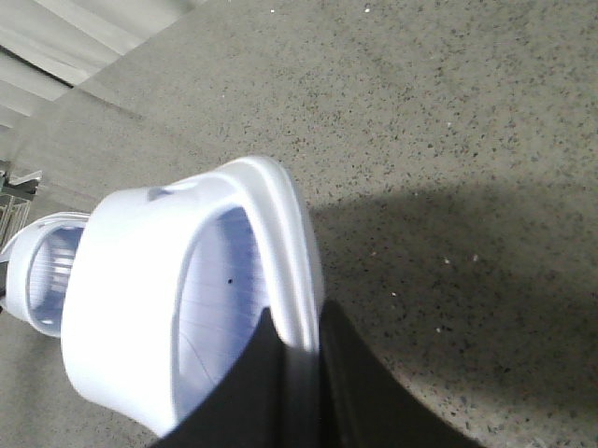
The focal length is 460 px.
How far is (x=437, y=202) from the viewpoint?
271 mm

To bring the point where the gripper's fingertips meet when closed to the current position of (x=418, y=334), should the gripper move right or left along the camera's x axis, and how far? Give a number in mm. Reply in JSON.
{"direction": "right", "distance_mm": 62}

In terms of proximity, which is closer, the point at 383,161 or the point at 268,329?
the point at 268,329

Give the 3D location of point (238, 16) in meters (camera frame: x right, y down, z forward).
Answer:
(-0.074, -0.230, 0.533)

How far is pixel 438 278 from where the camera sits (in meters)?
0.254

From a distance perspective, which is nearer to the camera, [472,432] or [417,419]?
[417,419]

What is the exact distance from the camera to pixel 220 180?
0.432 feet

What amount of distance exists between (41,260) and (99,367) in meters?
0.313

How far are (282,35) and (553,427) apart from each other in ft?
1.283

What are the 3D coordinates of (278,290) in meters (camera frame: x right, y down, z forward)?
(-0.005, 0.017, 0.100)

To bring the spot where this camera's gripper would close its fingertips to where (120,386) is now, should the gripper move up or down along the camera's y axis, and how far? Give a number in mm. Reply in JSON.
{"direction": "down", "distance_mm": 18}

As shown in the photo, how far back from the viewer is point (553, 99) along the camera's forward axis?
24.5cm

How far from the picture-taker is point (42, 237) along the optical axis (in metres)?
0.397

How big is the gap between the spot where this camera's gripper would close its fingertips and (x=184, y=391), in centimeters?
4.8

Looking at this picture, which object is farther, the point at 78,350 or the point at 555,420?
the point at 555,420

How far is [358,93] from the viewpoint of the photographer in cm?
35.1

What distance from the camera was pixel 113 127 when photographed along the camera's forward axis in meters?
0.694

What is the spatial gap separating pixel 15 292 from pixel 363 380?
1.345ft

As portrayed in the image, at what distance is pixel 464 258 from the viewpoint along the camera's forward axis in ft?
0.814

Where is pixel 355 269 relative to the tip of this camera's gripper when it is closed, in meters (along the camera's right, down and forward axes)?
(0.033, 0.004, 0.178)

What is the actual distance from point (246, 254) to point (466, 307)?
0.454 ft

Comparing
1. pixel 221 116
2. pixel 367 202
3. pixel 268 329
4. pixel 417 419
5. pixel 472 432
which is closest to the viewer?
pixel 417 419

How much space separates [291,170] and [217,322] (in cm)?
23.2

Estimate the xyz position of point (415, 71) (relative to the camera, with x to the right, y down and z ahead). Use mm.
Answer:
(78, -99, 319)

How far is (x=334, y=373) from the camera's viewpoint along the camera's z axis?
8.1 cm

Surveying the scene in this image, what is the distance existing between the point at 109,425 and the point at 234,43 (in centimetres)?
41.0

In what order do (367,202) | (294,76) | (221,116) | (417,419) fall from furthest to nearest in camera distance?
(221,116) > (294,76) > (367,202) > (417,419)
